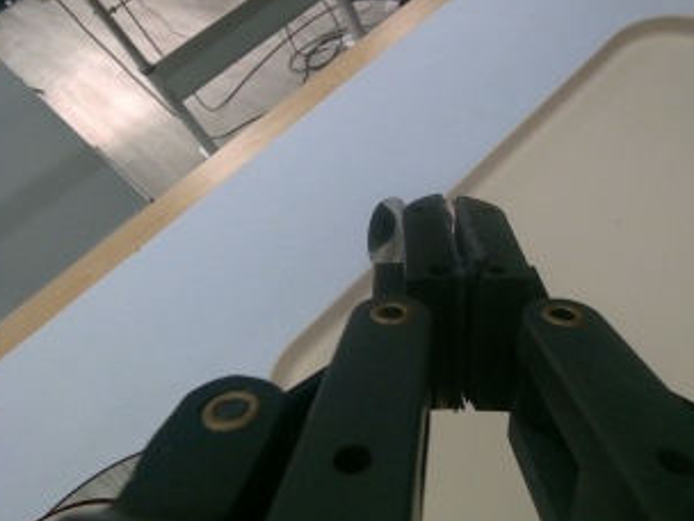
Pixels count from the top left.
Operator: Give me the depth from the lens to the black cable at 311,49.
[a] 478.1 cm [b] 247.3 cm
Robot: [b]
